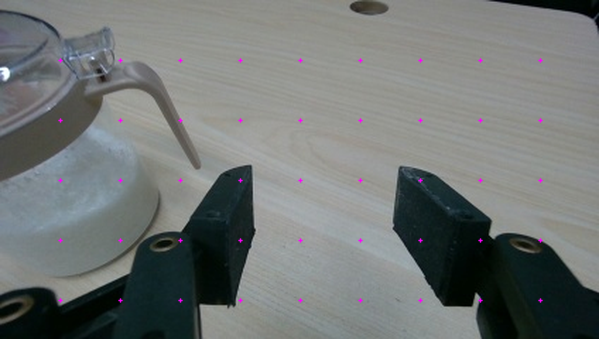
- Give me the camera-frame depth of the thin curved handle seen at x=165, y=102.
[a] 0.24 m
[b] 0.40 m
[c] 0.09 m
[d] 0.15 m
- d
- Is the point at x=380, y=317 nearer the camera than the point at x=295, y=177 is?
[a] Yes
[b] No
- a
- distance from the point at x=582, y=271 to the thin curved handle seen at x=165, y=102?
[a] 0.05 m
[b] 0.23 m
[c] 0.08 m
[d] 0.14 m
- b
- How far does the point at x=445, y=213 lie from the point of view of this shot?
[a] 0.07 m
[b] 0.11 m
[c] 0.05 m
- a
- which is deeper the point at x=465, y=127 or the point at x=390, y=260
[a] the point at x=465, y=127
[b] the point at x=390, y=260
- a
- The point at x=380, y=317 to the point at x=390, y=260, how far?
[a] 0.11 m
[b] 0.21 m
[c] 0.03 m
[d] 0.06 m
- c
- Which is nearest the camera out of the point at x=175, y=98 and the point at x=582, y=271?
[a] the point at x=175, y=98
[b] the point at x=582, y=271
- b
